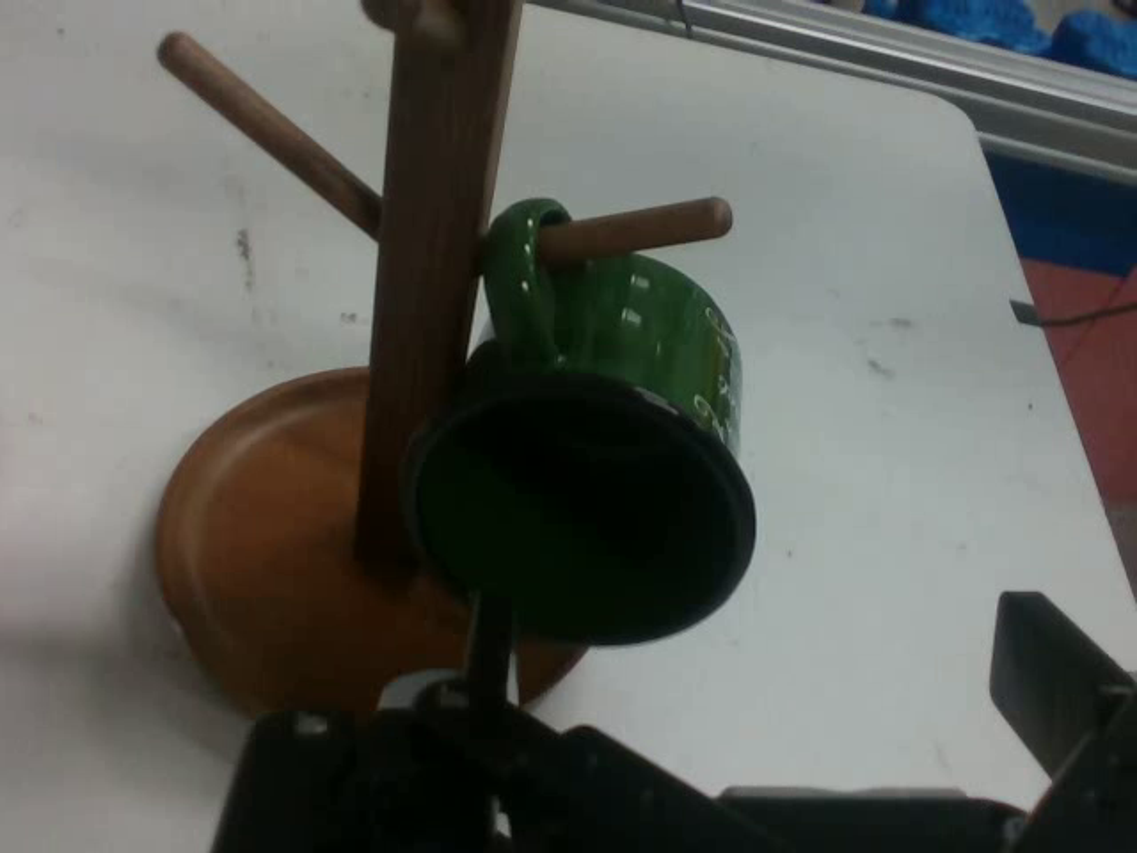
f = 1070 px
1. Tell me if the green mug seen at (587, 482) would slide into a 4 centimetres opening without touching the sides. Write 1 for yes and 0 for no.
0
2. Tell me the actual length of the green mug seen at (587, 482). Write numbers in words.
eleven centimetres
